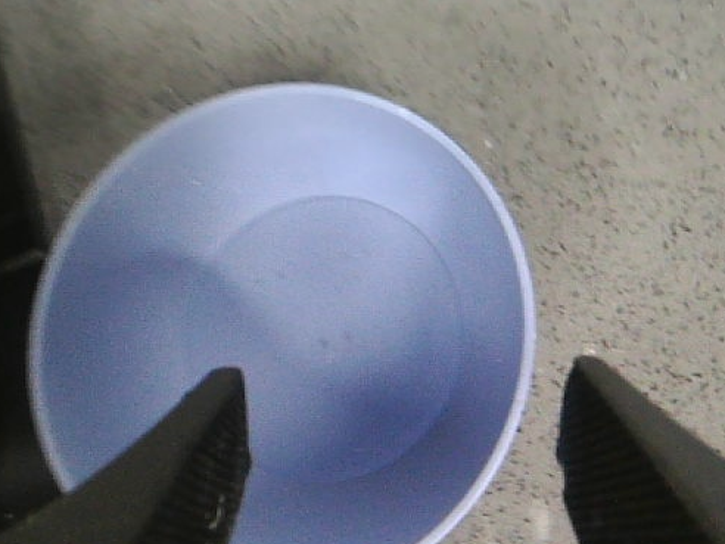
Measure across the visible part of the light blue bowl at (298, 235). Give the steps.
True size ~ 15.0 cm
Opposite edges: (79, 204), (500, 460)
Apparent size = sqrt((500 - 79)**2 + (460 - 204)**2) = 493 px
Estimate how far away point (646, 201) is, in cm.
27.9
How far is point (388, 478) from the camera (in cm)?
24.5
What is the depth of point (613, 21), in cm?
29.8
